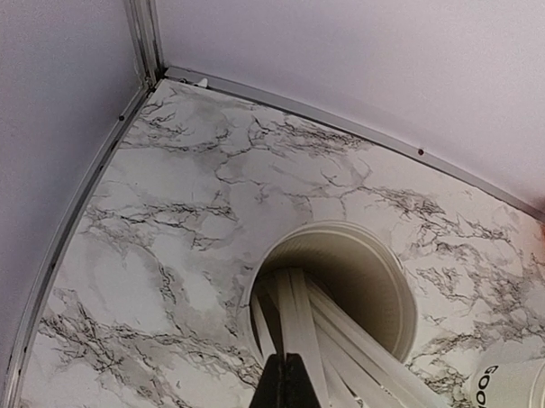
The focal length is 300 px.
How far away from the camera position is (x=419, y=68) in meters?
0.308

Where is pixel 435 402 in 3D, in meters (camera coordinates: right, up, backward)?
(0.074, -0.091, -0.106)

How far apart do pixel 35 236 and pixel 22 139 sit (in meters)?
0.125

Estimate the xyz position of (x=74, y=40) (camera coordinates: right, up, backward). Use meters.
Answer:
(-0.221, 0.180, -0.256)

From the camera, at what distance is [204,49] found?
1.257 feet

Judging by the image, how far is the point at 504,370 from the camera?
0.246 meters

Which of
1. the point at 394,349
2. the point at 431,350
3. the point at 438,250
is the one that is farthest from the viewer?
the point at 438,250

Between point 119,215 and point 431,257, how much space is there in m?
0.380

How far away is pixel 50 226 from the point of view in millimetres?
323

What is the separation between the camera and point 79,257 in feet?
0.952

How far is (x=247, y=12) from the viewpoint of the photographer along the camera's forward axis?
1.028 ft

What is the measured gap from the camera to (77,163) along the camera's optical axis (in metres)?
0.349

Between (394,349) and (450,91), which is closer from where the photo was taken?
(394,349)

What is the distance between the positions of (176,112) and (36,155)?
18.7 cm

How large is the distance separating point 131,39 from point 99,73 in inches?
3.03

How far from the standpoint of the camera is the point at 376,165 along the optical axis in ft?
1.267

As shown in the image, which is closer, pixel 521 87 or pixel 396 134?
pixel 521 87

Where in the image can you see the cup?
(522, 393)
